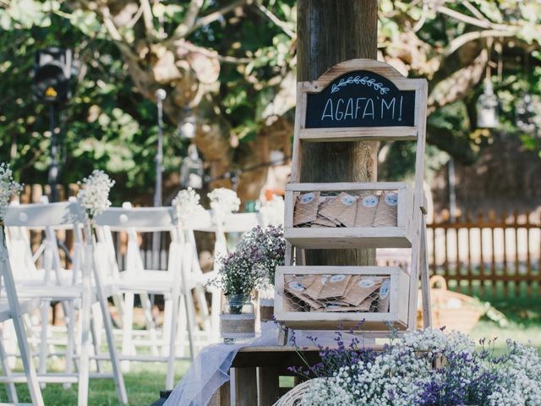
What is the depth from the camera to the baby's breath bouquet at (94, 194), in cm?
838.8
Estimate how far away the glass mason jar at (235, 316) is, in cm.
594.2
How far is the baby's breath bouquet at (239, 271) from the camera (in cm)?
610.0
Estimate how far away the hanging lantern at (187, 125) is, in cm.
1499.3
